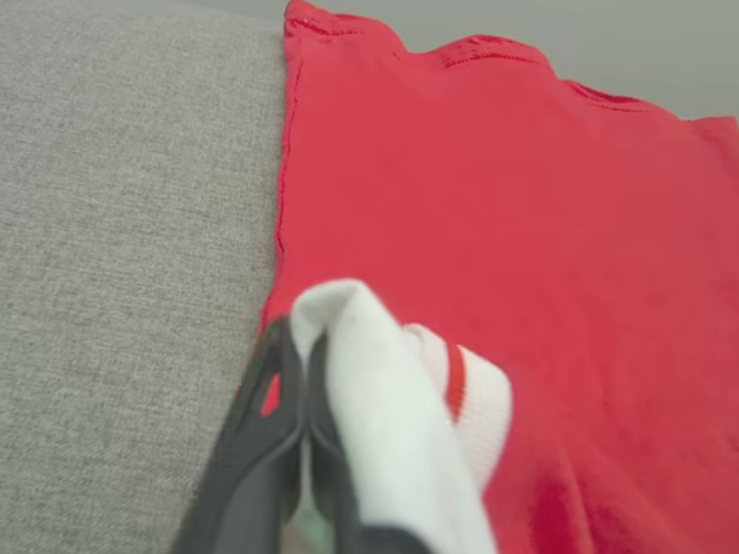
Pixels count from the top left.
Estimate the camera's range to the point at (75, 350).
15.3 cm
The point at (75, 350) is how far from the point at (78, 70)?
14.6 cm
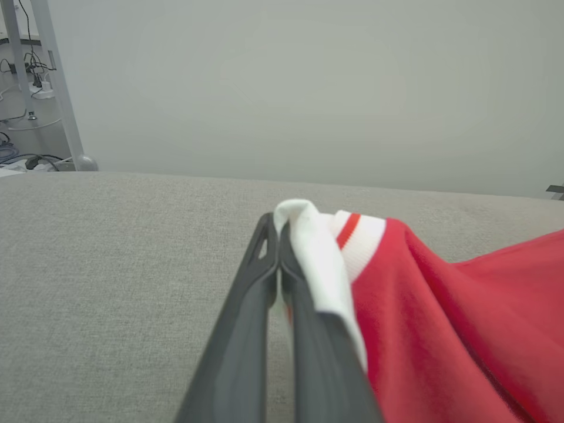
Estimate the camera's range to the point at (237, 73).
51.3 cm
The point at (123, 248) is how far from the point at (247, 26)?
41.5 cm
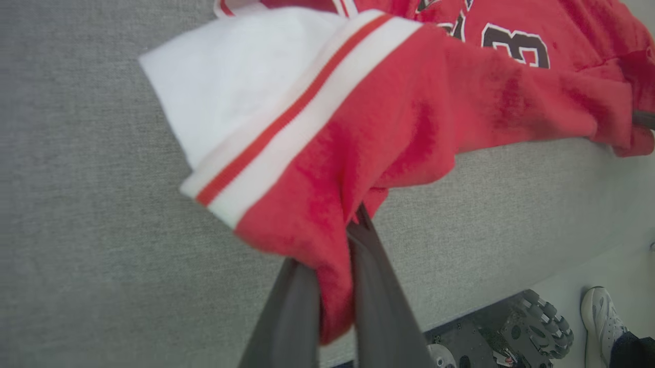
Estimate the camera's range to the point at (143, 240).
11.7 cm
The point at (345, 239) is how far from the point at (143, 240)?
10.4 cm
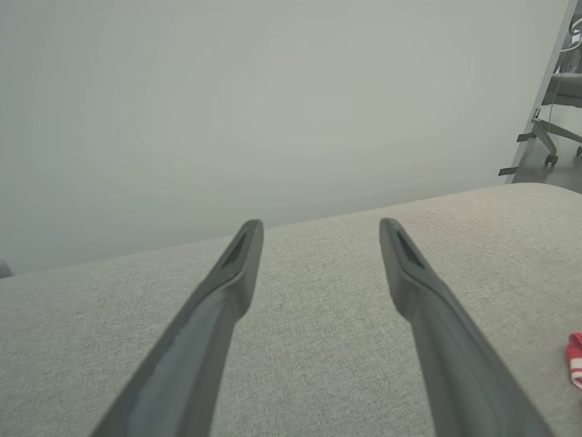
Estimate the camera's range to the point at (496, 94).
61.5 cm
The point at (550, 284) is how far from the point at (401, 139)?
41.2 cm
